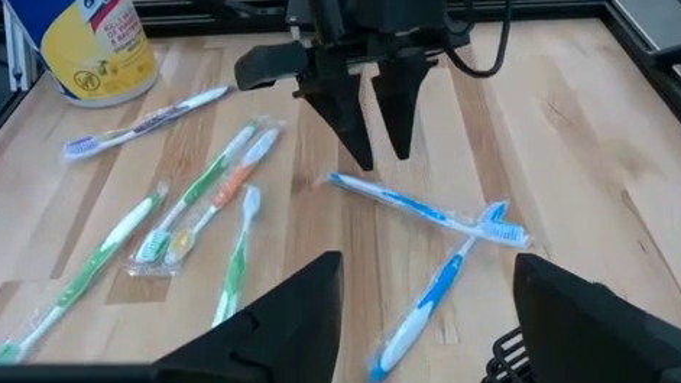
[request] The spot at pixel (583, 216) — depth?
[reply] 38.7 cm
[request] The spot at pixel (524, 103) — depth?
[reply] 49.8 cm
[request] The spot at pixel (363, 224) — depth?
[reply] 40.3 cm
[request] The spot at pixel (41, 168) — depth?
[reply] 48.4 cm
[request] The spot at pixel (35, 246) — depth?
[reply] 41.6 cm
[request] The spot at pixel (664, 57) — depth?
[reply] 49.1 cm
